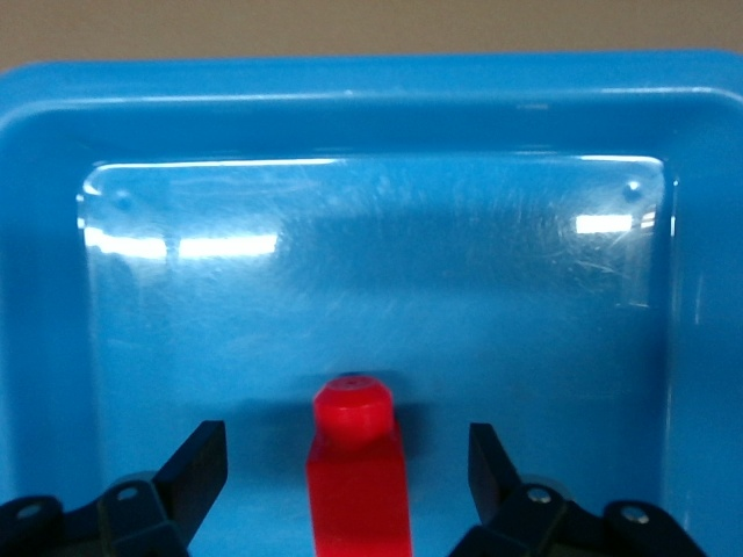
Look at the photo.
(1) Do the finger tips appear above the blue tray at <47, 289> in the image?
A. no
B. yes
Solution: A
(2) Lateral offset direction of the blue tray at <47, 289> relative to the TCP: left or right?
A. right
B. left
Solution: B
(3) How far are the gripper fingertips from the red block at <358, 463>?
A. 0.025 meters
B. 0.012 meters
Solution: A
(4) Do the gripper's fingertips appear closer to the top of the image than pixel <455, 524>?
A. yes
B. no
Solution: A
